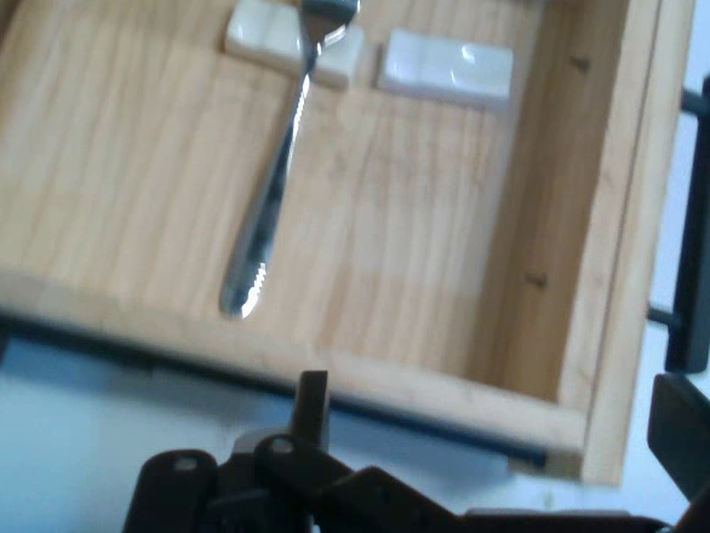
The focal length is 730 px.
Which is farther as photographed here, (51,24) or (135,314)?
(51,24)

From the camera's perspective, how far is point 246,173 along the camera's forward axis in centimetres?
40.6

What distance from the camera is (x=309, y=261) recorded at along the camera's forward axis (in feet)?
1.30

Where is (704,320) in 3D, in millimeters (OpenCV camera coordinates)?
(172, 27, 365)

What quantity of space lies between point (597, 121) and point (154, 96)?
0.24 meters

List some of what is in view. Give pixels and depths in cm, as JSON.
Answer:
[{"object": "fork", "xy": [281, 164], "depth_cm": 40.4}]

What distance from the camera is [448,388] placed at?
298 mm

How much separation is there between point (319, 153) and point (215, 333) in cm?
15.6

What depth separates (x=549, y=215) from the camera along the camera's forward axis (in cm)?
38.3

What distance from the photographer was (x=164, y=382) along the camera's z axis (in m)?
0.40

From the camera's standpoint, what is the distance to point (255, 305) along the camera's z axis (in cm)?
38.8

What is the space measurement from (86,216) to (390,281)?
0.17m

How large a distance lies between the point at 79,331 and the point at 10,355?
129mm

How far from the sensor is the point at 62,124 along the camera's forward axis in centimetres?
40.1

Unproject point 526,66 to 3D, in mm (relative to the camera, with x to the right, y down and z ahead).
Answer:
(103, -121, 444)

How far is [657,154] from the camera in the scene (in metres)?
0.34

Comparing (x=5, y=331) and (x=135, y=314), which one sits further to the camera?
(x=5, y=331)

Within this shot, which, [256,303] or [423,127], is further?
[423,127]
